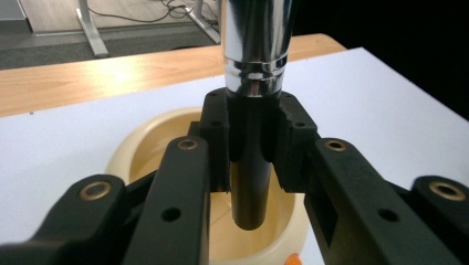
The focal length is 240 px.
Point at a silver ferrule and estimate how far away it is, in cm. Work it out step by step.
Location: (258, 21)
Endpoints: (223, 48), (287, 48)
Apparent size = 287 − 223 = 64 px
Real size ≈ 2.1 cm
Depth = focal length × real size ÷ apparent size = 240 × 2.1 ÷ 64 = 7.9 cm
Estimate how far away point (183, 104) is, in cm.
27.6
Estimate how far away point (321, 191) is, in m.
0.077
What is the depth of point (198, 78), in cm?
35.1
